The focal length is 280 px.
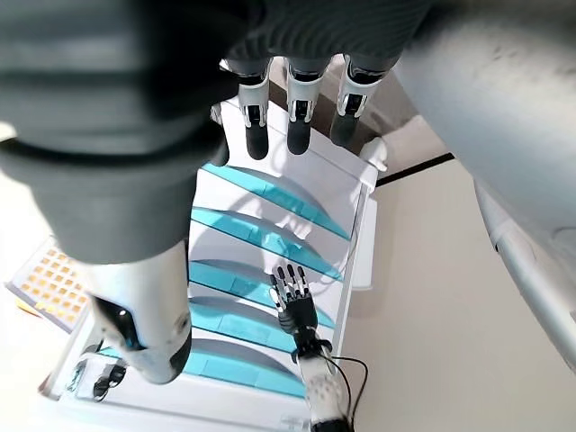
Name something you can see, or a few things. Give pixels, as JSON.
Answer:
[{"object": "low blue drawer", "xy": [261, 286]}]

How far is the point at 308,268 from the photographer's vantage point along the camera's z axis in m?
0.68

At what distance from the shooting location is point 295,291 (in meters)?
0.60

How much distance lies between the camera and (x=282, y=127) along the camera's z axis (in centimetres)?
71.0

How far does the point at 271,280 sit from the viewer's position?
623 millimetres

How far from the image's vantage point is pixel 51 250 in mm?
515

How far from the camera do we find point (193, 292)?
0.54m
